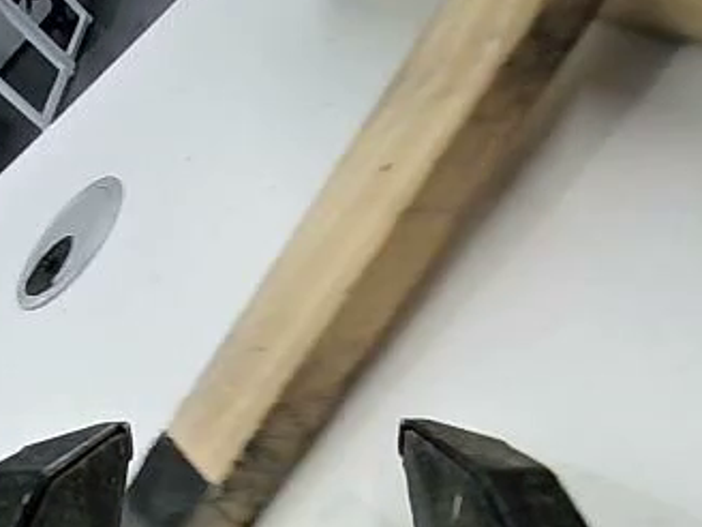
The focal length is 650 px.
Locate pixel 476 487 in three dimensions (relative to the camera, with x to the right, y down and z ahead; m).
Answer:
(0.013, 0.023, 0.068)

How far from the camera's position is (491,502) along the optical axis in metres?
0.065

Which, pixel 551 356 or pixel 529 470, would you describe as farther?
pixel 551 356

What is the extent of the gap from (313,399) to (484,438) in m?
0.059

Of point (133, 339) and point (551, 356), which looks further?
point (133, 339)

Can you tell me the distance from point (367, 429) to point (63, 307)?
180mm

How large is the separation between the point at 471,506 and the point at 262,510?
0.080m

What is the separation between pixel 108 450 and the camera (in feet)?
0.269

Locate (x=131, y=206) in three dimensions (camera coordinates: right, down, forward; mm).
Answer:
(-96, -25, 285)

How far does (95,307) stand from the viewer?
0.251 metres

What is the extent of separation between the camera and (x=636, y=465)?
0.367ft

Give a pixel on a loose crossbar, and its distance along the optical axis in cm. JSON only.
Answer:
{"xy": [343, 330], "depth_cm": 13.6}

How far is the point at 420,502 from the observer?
82 mm

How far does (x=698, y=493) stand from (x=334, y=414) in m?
0.070

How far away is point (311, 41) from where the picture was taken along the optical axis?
0.272 meters

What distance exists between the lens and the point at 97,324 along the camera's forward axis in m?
0.241

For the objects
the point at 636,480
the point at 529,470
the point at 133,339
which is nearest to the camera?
the point at 529,470

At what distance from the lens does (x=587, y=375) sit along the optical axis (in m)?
0.125
